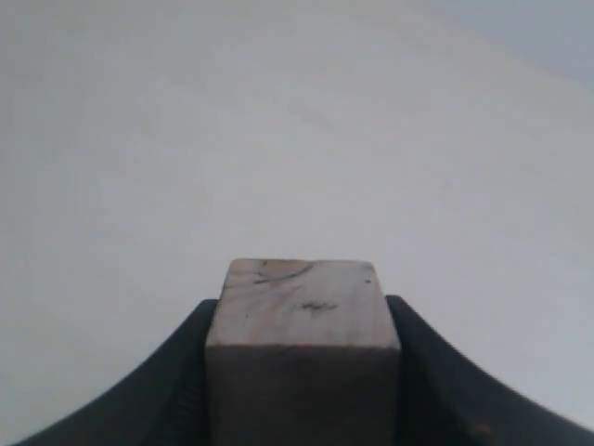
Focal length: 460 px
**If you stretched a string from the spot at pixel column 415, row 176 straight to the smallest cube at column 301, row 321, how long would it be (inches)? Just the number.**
11.3

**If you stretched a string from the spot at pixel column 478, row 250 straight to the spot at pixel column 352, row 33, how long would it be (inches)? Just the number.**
8.0

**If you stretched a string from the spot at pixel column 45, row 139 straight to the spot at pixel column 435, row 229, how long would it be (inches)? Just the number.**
11.2

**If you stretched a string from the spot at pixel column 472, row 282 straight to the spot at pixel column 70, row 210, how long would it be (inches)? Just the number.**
11.3

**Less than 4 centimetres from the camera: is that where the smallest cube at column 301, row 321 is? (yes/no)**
no

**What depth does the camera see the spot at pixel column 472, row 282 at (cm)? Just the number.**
34.6

